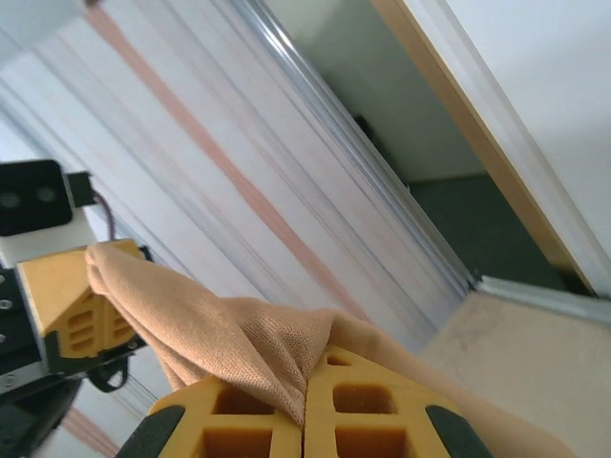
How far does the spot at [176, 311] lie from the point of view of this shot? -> About 8 cm.
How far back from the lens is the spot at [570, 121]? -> About 51 cm.
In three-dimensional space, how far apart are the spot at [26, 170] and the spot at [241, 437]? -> About 23 cm.
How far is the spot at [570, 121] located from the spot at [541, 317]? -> About 36 cm.
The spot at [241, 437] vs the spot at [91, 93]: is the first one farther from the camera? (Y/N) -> N.
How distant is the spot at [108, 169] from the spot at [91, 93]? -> About 14 cm.
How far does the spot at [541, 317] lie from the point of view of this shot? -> About 68 cm.
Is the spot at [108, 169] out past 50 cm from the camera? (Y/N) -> Y.
